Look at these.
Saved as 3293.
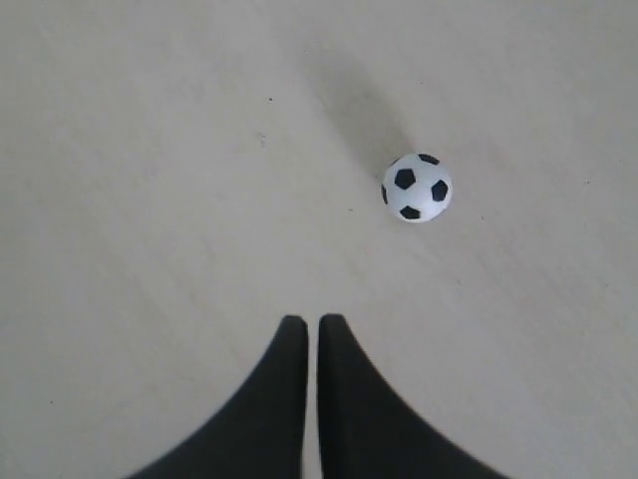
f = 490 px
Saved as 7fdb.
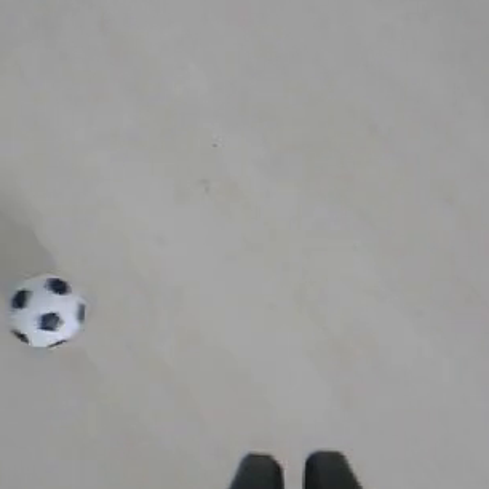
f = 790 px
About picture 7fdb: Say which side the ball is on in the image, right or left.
left
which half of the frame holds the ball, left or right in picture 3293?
right
